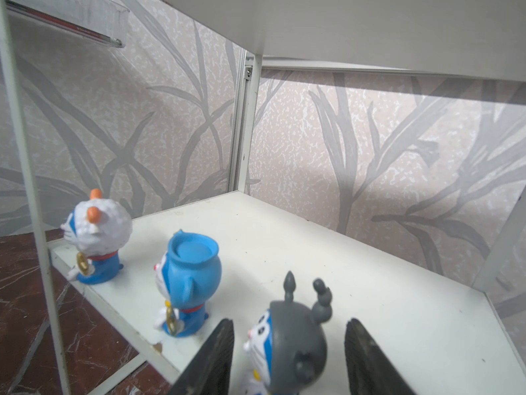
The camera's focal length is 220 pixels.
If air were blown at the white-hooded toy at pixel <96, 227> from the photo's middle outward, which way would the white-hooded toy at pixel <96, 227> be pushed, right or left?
Left
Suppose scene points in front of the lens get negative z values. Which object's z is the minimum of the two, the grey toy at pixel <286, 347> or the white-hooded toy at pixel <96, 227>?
The white-hooded toy
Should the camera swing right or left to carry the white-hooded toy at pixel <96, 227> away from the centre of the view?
Right
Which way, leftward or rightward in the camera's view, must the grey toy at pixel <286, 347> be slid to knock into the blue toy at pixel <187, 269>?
Leftward
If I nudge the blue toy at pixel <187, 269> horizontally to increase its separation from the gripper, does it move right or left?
Left
